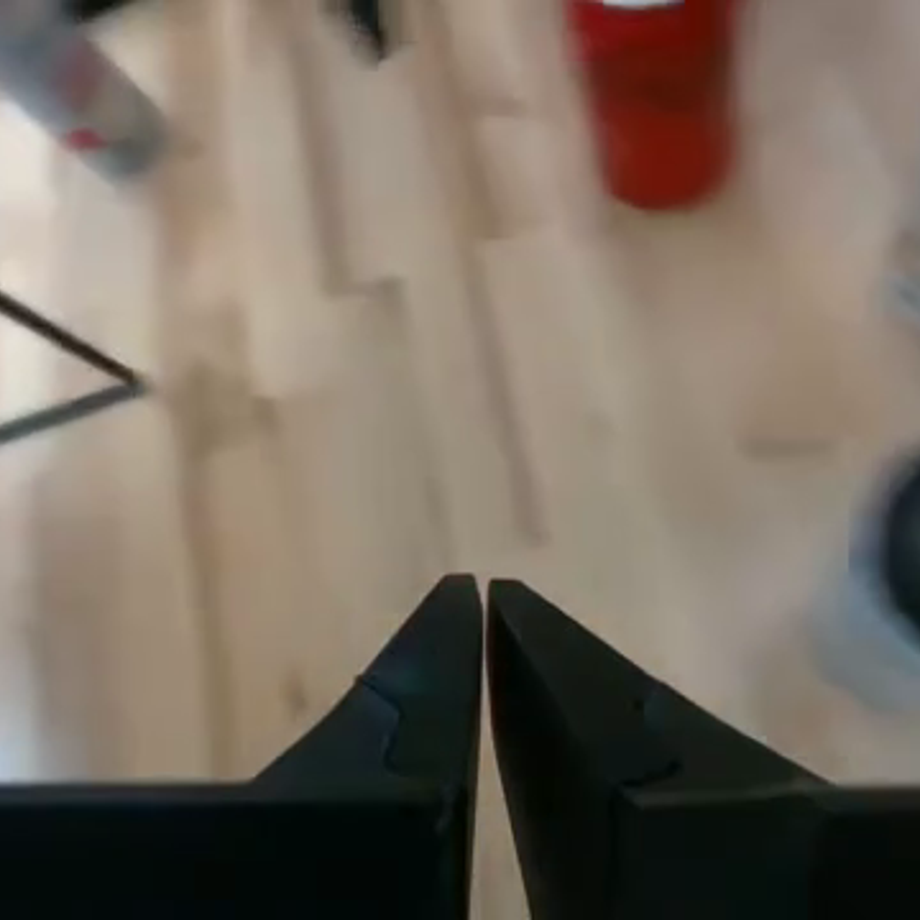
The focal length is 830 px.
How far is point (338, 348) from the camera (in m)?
0.424
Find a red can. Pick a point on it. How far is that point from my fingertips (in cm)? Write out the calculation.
Where the fingertips would meet: pixel (482, 612), depth ~ 11.0 cm
Red can: pixel (658, 42), depth ~ 29.2 cm
Forward = object depth - fingertip depth = 29.2 - 11.0 = 18.2 cm
Right of the fingertips ~ 7.9 cm
Down from the fingertips ~ -17.0 cm
Distance = sqrt(forward**2 + right**2 + down**2) = sqrt(18.2**2 + 7.9**2 + (-17.0)**2) = 26.1 cm
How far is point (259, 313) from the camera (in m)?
0.448
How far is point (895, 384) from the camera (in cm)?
33.0
